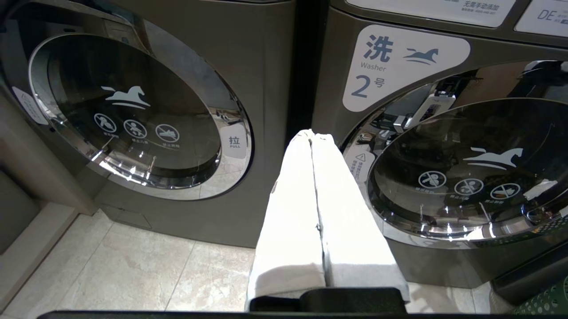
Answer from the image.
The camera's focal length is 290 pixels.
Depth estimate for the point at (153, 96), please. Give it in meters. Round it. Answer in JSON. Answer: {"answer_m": 0.60}
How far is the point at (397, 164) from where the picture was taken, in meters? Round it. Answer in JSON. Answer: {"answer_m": 0.60}
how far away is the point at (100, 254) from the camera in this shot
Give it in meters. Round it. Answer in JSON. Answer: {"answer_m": 1.09}
